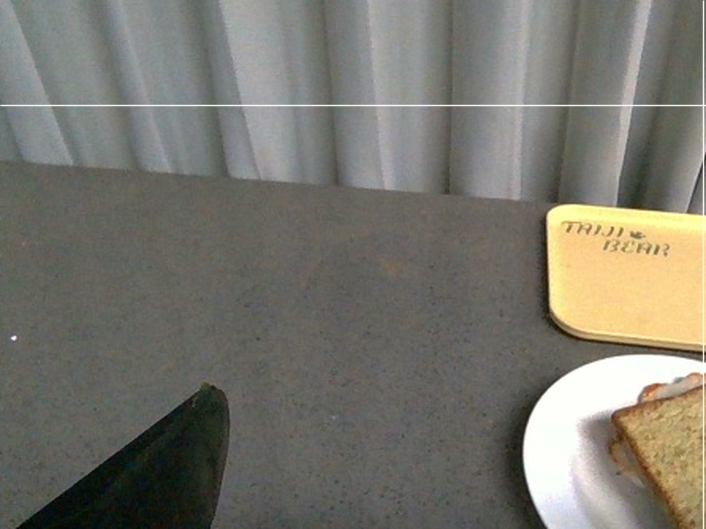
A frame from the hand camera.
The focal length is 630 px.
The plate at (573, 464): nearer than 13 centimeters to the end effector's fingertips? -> nope
